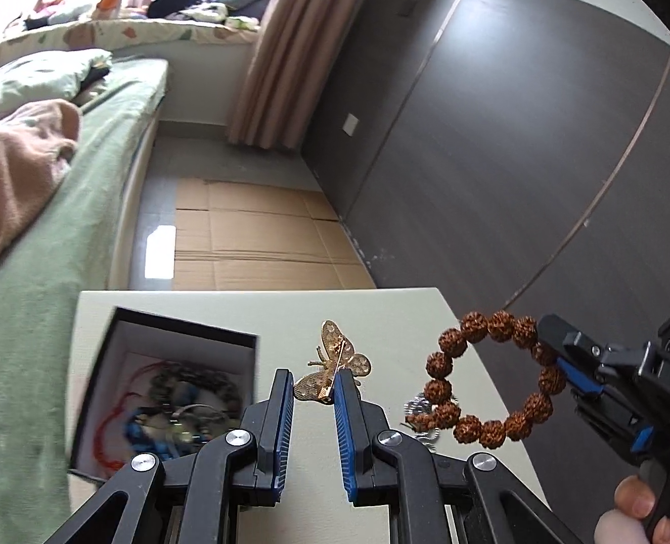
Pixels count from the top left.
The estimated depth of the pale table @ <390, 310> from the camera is 36.3 cm.
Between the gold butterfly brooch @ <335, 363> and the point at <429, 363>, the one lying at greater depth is the point at <429, 363>.
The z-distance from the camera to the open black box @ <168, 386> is 19.0 cm.
